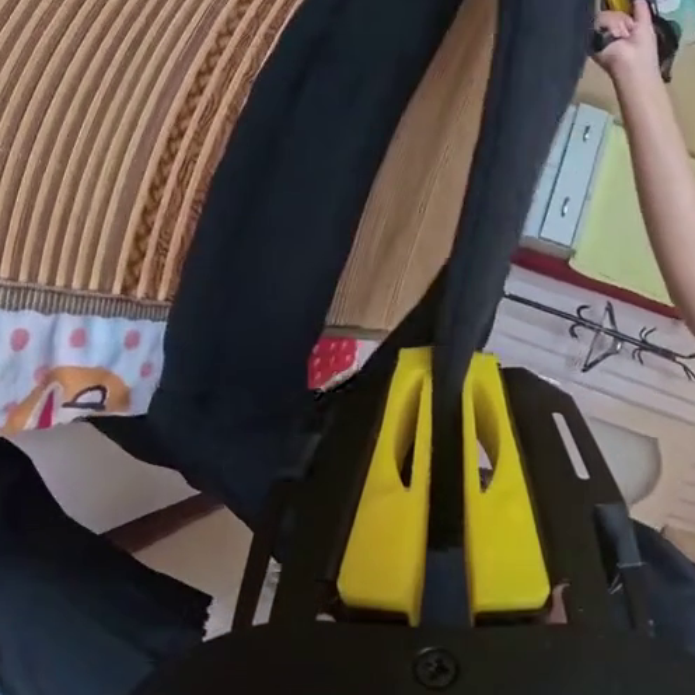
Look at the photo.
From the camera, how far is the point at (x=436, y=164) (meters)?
~0.484 m
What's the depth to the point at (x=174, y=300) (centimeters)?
~31.3 cm
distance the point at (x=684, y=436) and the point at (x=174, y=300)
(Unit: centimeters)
~316.9 cm
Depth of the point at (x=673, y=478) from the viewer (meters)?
~2.133 m
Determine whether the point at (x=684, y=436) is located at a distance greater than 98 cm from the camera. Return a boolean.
True
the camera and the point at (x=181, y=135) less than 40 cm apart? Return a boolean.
True
